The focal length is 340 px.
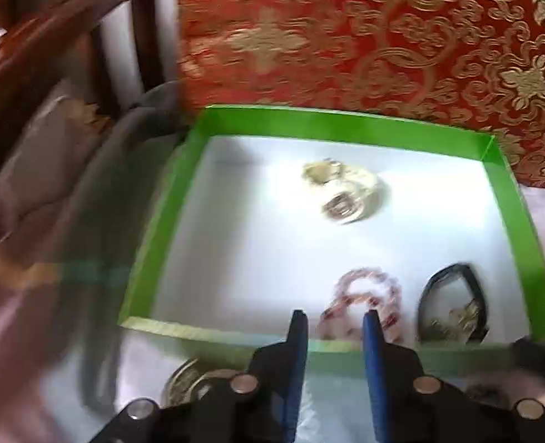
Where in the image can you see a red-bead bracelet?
(367, 297)

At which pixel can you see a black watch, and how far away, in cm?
[453, 307], 23.7 cm

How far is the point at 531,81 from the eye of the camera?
209 mm

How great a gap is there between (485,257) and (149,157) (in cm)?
33.0

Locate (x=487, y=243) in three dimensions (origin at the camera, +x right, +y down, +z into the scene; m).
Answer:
(0.193, 0.019, 0.264)

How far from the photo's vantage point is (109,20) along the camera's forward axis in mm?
363

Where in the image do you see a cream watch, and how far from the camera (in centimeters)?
(342, 197), 27.4 centimeters

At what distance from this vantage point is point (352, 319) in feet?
0.788

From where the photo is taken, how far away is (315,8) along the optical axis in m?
0.208

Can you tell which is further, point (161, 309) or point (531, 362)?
point (161, 309)

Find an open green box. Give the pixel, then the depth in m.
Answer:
(521, 236), 0.212 m

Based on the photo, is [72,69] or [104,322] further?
[72,69]

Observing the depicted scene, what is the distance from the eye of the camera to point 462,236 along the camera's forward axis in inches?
10.94

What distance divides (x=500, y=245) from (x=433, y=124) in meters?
0.123

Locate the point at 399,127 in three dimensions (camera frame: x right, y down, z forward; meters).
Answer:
(0.110, -0.085, 0.280)

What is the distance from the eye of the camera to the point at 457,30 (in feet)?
0.646

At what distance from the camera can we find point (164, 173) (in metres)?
0.332

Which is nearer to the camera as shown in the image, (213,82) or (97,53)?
(213,82)

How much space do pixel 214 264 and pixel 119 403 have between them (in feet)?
0.444

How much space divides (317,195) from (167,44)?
0.280 metres

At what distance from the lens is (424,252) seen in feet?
0.892
